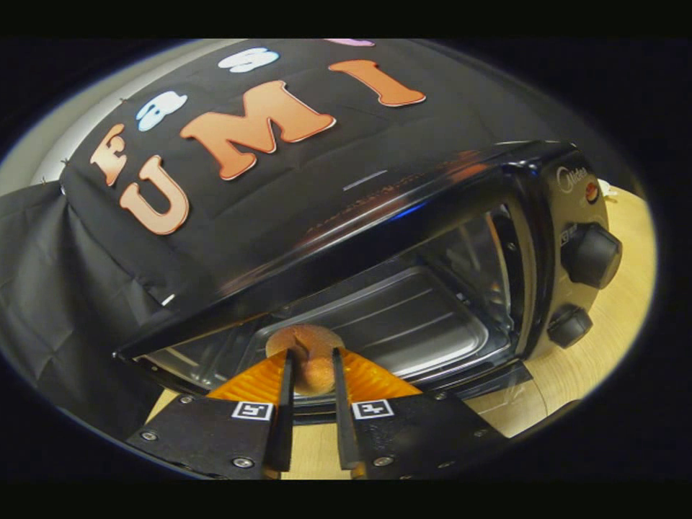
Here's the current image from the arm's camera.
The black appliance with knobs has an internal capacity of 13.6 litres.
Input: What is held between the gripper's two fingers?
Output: a round, brownish object
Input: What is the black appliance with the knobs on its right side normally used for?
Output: baking or toasting food
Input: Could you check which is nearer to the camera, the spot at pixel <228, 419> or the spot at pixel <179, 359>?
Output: The spot at pixel <228, 419>
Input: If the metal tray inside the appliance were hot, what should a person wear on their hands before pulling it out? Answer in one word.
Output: mitts
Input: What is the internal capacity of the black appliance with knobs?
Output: 13.6 litres
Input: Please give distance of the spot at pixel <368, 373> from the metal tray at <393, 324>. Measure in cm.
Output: 9.9 centimeters
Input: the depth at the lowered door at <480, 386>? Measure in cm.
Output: 13.0 centimeters
